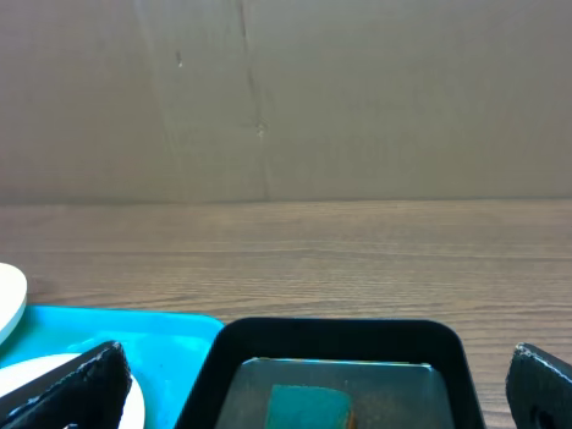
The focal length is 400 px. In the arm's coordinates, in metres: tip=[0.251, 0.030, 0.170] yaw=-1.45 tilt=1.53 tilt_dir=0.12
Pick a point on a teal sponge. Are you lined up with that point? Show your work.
Teal sponge: at (309, 411)
Where the gripper would land if lowered vertically: below the picture
Gap right in the picture ≈ -0.014 m
Gap up in the picture ≈ 0.102 m
Picture right, in the arm's axes = (cos(yaw), sin(yaw)) = (cos(-1.45), sin(-1.45)) = (0.121, -0.993)
Picture up, in the arm's axes = (-sin(yaw), cos(yaw)) = (0.993, 0.121)
Move = gap right × picture right + gap up × picture up = -0.014 × (0.121, -0.993) + 0.102 × (0.993, 0.121) = (0.100, 0.026) m
Goal = tip + move = (0.251, 0.030) + (0.100, 0.026) = (0.351, 0.056) m
Distance to move = √(0.100² + 0.026²) = 0.103 m
Lined up (within 0.02 m)? 0.103 ≥ 0.02, so no
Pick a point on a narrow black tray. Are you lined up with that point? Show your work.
Narrow black tray: at (344, 336)
Where the gripper would land if lowered vertically: below the picture
Gap right in the picture ≈ 0.012 m
Gap up in the picture ≈ 0.174 m
Picture right, in the arm's axes = (cos(yaw), sin(yaw)) = (cos(-1.45), sin(-1.45)) = (0.121, -0.993)
Picture up, in the arm's axes = (-sin(yaw), cos(yaw)) = (0.993, 0.121)
Move = gap right × picture right + gap up × picture up = 0.012 × (0.121, -0.993) + 0.174 × (0.993, 0.121) = (0.174, 0.009) m
Goal = tip + move = (0.251, 0.030) + (0.174, 0.009) = (0.425, 0.039) m
Distance to move = √(0.174² + 0.009²) = 0.174 m
Lined up (within 0.02 m)? 0.174 ≥ 0.02, so no
